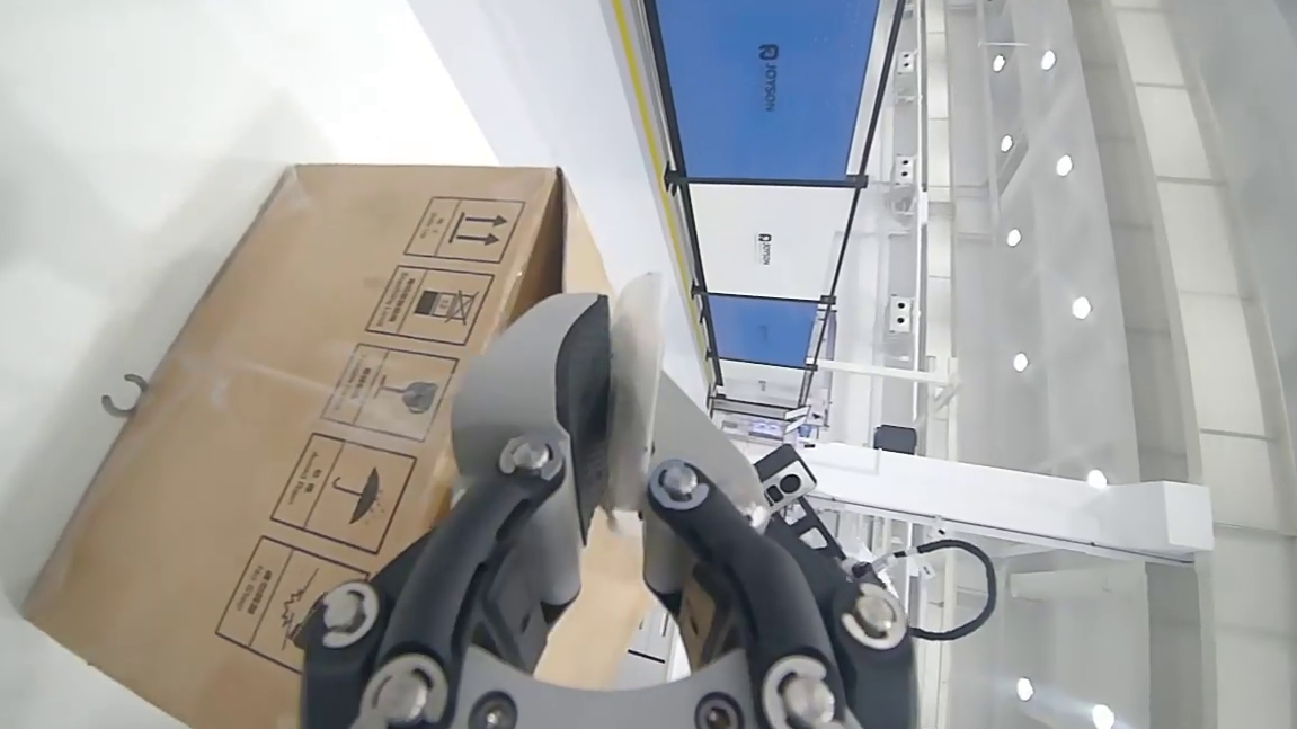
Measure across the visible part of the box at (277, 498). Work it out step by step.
Real span ≈ 23.2 cm
Edges: (152, 702), (482, 167)
Span in pixels = √((482 - 152)² + (702 - 167)²) = 629 px
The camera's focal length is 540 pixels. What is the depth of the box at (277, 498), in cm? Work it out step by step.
Depth = focal length × real span / span in pixels = 540 × 23.2 / 629 = 19.9 cm
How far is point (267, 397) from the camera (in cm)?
21.2
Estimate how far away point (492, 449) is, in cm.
9.7
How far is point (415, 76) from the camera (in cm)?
36.8
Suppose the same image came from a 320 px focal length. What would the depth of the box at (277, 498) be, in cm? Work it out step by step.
Depth = focal length × real span / span in pixels = 320 × 23.2 / 629 = 11.8 cm
